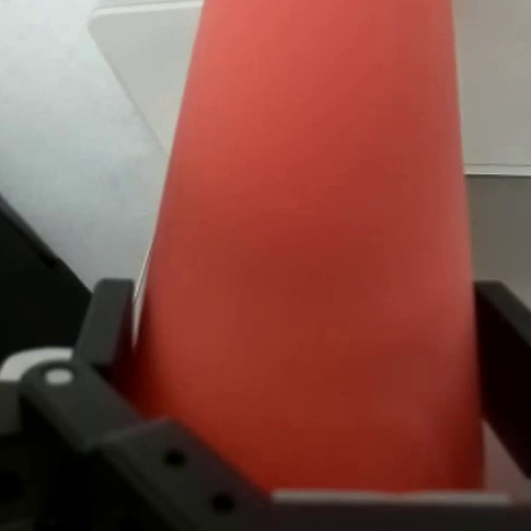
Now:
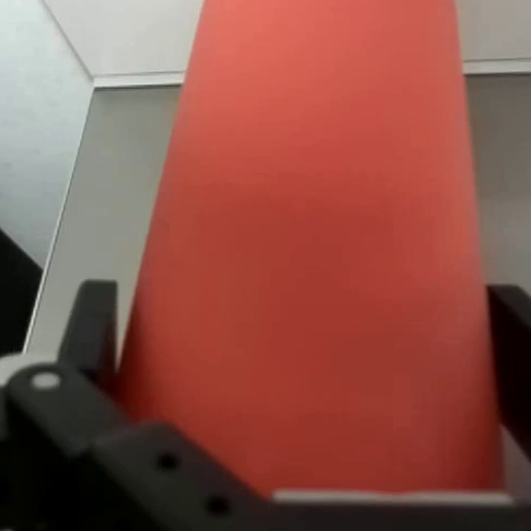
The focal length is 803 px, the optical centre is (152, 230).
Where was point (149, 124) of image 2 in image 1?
hidden
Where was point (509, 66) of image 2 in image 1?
[514, 170]
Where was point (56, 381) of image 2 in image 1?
on the gripper
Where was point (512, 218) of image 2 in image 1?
hidden
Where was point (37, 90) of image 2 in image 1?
[122, 166]
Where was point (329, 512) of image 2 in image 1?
on the gripper
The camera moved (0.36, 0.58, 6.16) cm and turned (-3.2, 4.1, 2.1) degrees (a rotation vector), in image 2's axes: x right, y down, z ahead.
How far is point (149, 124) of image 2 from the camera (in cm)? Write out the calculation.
Same point in image 1: hidden, so can't triangulate
Depth ≈ 28.8 cm
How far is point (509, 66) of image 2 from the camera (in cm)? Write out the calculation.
Same point in image 1: (514, 170)
Lens distortion: small
Without the rotation = (514, 170) rotated by (3.2, -4.1, -2.1) degrees = (446, 115)
Shift in x = 446 - 509 = -63 px
Pixels from centre = 446 - 152 = 294 px
Depth = (focal length · move right - pixels from centre · move ahead) / shift = (803 · 0.36 - 294 · 6.16) / (-63) = (289.08 - 1811.04) / (-63) = -1521.96 / (-63) = 24.2 cm
